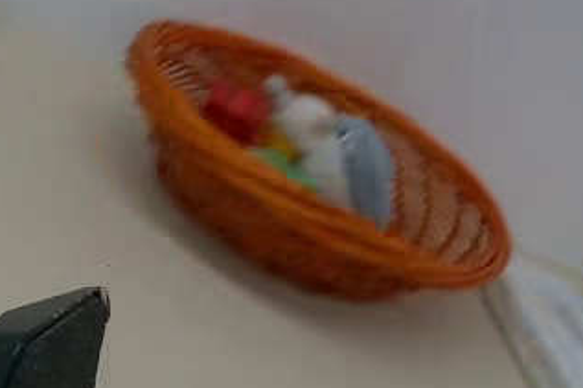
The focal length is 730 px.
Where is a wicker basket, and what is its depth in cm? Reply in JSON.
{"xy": [447, 239], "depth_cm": 53.7}
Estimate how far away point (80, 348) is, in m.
0.09
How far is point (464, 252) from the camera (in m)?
0.49
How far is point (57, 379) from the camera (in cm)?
8.4
